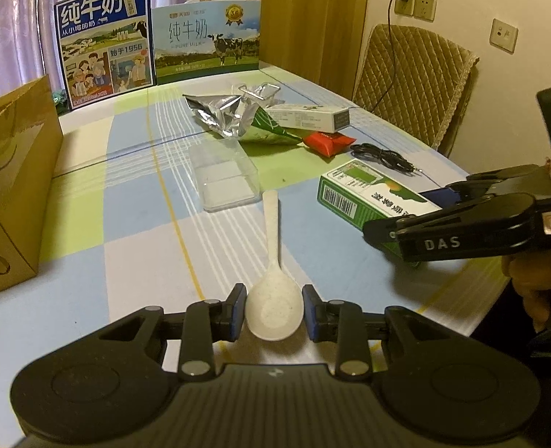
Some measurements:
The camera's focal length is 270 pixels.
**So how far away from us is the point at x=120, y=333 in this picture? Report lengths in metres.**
0.077 m

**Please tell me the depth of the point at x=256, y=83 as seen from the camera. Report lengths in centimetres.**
53.6 cm

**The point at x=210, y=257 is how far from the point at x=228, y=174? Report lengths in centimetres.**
11.4 cm

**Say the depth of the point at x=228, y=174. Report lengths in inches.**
11.2 in

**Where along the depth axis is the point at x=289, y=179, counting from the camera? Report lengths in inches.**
11.1 in

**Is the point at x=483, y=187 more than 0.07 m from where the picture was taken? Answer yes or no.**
Yes

